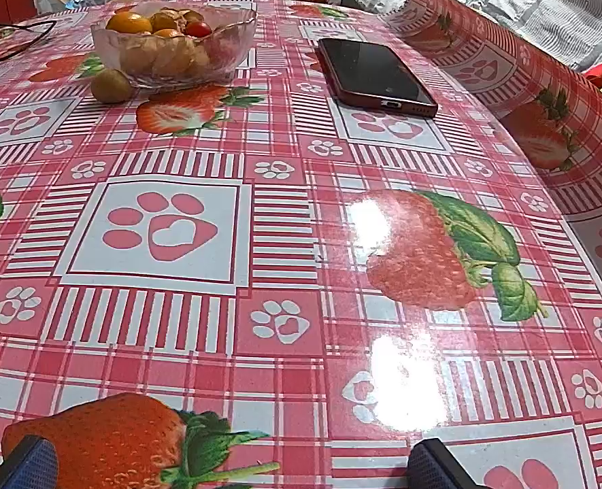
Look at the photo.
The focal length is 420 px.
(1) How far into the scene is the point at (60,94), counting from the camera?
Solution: Roughly 10.9 inches.
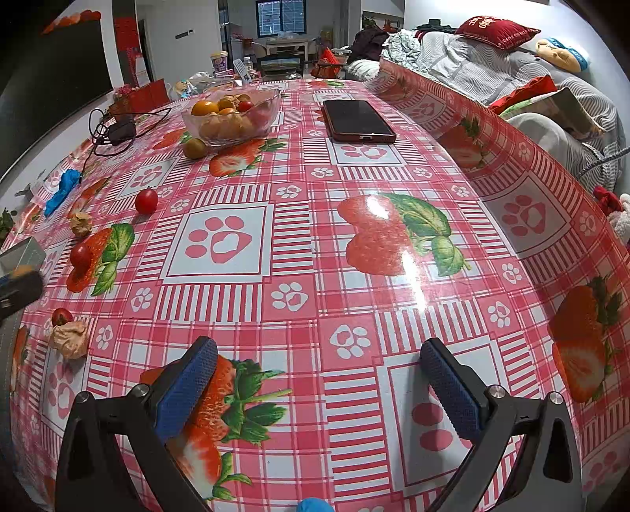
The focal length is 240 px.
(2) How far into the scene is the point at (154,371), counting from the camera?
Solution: Roughly 4.0 inches.
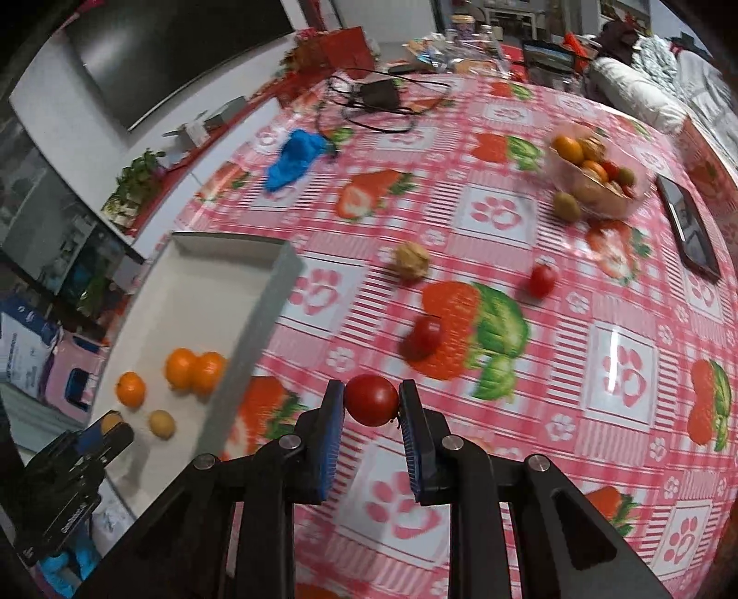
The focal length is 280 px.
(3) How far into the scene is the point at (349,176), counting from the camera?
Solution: Roughly 11.8 inches.
